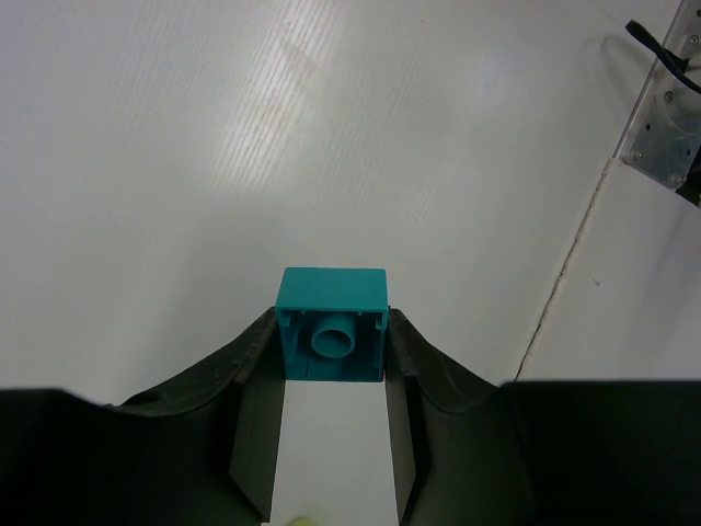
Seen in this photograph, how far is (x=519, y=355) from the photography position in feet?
1.443

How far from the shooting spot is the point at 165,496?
0.191 feet

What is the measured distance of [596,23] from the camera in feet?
1.332

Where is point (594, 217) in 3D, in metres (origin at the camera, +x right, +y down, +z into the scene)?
(0.243, -0.046, 0.433)

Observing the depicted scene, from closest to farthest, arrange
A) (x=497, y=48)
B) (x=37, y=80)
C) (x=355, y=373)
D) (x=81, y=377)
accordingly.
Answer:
1. (x=355, y=373)
2. (x=37, y=80)
3. (x=81, y=377)
4. (x=497, y=48)

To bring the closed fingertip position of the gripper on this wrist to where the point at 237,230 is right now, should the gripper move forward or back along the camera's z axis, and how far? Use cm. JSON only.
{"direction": "forward", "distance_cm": 20.5}

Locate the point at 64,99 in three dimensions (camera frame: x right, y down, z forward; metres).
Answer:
(-0.212, -0.120, 0.310)

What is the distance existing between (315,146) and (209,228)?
0.111 m

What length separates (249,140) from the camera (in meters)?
0.346

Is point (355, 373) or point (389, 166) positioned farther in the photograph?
point (389, 166)

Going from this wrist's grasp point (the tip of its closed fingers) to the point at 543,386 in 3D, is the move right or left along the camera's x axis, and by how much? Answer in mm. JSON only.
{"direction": "right", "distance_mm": 22}

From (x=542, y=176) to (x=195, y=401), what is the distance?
0.418m

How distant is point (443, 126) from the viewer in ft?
1.259

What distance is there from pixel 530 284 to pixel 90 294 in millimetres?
396

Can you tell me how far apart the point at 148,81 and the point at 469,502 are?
36.0 centimetres

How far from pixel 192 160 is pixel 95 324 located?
0.151m

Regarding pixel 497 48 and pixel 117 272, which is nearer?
pixel 117 272

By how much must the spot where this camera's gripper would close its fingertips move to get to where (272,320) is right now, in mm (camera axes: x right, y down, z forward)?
(-18, -1, -20)

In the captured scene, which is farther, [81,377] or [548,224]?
[548,224]

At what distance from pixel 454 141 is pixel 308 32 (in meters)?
0.155

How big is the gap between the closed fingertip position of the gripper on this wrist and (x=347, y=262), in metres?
0.232

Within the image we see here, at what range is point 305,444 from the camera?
1.303 feet

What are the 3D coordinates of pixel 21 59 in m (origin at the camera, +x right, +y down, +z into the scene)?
(-0.235, -0.144, 0.301)

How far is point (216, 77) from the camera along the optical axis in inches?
13.11

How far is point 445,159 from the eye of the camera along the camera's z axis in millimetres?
389

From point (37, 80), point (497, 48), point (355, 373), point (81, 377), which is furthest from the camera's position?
point (497, 48)

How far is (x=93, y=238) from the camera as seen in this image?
0.328 m
